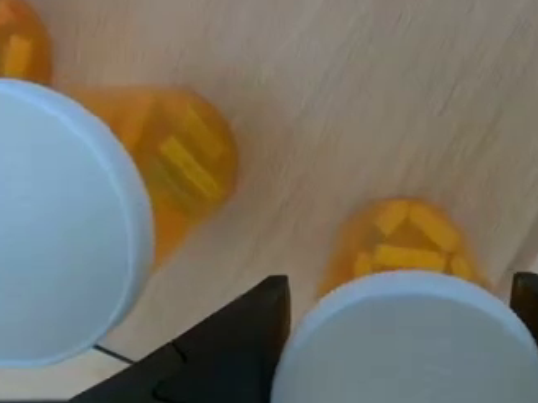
* **the orange bottle distance from fingertips:** 1.0 inches.
